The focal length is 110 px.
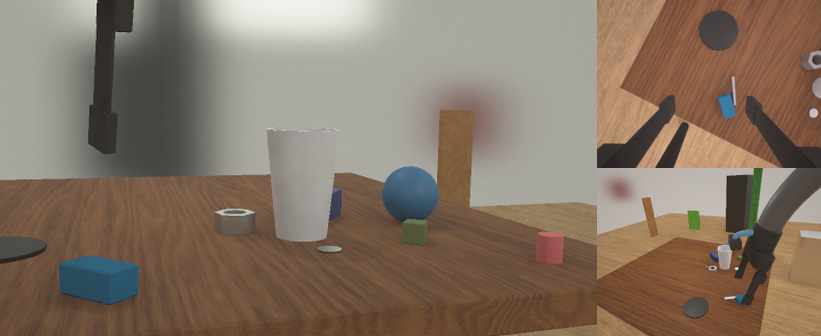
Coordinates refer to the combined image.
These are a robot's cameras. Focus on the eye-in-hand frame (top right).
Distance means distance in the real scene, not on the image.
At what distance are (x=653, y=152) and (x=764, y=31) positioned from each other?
136.4cm

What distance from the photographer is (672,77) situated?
252 millimetres

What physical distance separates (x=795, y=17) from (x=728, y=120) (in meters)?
0.299

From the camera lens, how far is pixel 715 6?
254 mm

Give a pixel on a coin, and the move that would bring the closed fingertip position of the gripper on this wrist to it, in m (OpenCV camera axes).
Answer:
(813, 112), offset (0.256, 0.042, 0.108)

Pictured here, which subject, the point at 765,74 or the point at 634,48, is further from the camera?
the point at 634,48

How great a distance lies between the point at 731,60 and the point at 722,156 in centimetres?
118.2

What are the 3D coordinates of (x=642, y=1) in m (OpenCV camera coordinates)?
(-0.668, -0.826, 1.066)

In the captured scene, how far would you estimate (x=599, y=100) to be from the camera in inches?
41.70

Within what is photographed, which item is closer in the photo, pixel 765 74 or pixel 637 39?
pixel 765 74

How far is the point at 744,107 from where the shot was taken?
259 mm

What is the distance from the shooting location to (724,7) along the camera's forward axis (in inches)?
10.03

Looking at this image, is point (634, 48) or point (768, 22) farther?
point (634, 48)

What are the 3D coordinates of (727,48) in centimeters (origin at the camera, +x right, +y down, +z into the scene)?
(4.5, -8.6, 25.4)

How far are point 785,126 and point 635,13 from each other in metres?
1.470

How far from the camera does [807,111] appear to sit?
0.265 meters

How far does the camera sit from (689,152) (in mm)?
1097

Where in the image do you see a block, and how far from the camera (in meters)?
[727, 105], 0.234 meters

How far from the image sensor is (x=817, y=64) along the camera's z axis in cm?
24.9

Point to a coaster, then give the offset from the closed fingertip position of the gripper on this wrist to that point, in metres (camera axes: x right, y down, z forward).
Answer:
[718,30], offset (0.021, -0.156, 0.095)

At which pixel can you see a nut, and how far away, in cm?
(808,61), 24.2 cm
